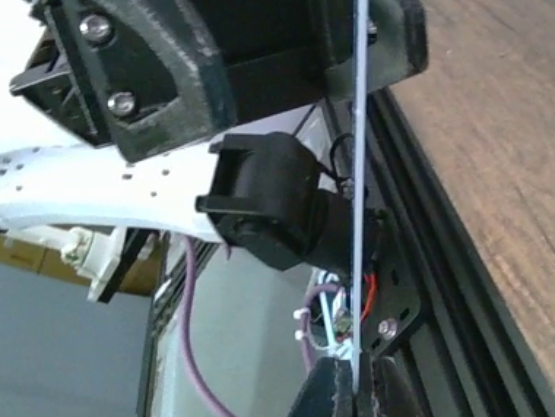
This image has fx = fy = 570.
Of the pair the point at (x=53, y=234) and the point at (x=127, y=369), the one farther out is the point at (x=127, y=369).
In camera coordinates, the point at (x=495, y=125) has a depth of 40.3 centimeters.
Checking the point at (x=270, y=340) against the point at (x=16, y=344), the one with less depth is the point at (x=270, y=340).
